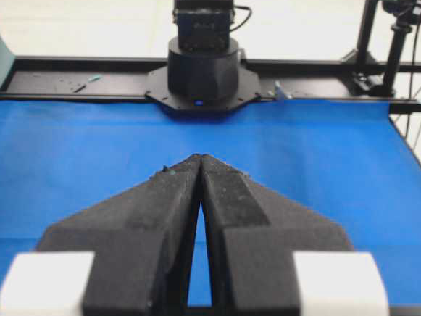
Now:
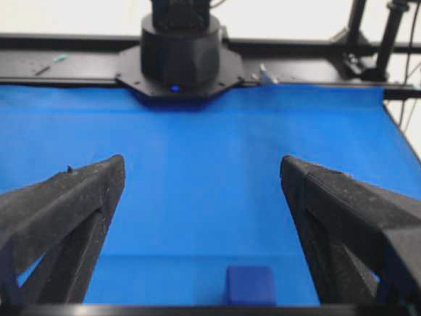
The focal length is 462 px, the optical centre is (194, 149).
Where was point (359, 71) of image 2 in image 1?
[367, 88]
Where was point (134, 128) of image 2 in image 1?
[162, 138]
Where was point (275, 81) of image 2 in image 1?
[289, 97]
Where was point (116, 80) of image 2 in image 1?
[146, 96]
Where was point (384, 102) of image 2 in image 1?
[390, 116]
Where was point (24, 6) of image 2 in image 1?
[52, 33]
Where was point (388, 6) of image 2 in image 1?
[393, 28]
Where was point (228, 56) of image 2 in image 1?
[246, 75]
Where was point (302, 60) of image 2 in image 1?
[314, 78]
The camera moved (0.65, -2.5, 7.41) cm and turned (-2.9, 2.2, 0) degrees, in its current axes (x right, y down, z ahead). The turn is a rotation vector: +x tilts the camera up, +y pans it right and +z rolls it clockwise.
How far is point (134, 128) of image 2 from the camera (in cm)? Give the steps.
Same point in image 1: (162, 138)
Lens distortion: small
With the camera's turn undone = (162, 138) rotated by (2.9, -2.2, 0) degrees = (144, 114)
Parallax in y = 114 - 128 = -14 px
Pixels from centre = 114 - 149 = -35 px
Depth = (focal length × move down - pixels from centre × move ahead) / parallax = (462 × (-2.5) - (-35) × 7.41) / (-14) = (-1155 - (-259.35)) / (-14) = -895.65 / (-14) = 64.0 cm
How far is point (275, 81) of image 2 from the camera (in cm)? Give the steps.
Same point in image 1: (289, 97)
Lens distortion: small
With the camera's turn undone = (289, 97) rotated by (2.9, -2.2, 0) degrees = (271, 74)
Parallax in y = 74 - 81 = -7 px, too small to triangulate
Estimated depth ≈ 71.6 cm
